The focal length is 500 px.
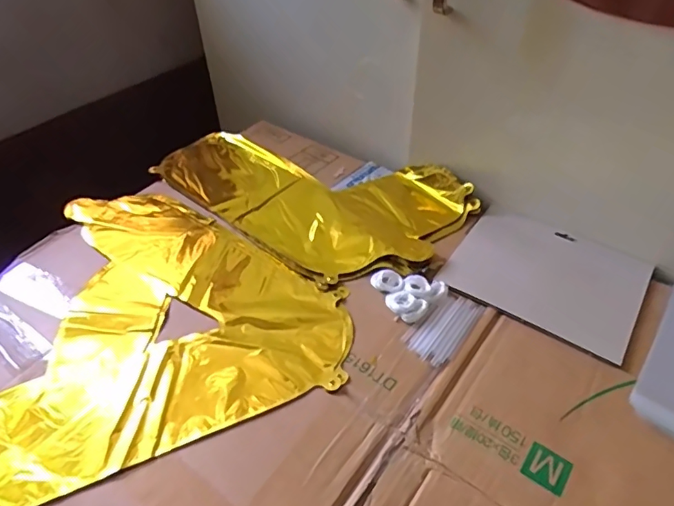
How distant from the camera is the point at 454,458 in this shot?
1.353 ft

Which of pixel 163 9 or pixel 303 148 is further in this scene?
pixel 163 9

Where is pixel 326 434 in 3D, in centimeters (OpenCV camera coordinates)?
(-0.9, 15.5, 42.8)

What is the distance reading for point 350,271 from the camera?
56.5 cm

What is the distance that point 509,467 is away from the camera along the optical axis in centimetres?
40.7

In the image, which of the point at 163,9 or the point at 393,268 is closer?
the point at 393,268

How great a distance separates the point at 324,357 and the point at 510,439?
0.179 metres

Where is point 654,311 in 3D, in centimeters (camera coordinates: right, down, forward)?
(33.5, 6.1, 52.7)

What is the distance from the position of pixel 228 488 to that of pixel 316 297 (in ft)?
0.683

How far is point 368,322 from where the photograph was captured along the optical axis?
0.517 metres

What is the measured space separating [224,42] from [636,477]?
3.170 feet

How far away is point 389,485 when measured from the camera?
0.399 meters

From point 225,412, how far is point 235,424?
0.015 m

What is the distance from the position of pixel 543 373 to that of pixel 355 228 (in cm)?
26.5

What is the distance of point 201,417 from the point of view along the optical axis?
440 mm

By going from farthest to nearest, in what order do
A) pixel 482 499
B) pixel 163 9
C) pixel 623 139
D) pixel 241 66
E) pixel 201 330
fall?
pixel 163 9
pixel 241 66
pixel 623 139
pixel 201 330
pixel 482 499

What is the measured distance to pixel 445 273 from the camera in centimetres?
55.8

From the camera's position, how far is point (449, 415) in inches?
17.40

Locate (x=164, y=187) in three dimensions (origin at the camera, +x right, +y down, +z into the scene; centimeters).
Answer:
(-23.6, -9.0, 68.9)

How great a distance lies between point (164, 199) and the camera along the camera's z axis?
670 mm

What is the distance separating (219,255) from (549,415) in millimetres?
383

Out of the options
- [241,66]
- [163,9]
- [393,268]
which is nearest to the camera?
[393,268]

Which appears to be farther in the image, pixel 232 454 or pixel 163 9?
pixel 163 9
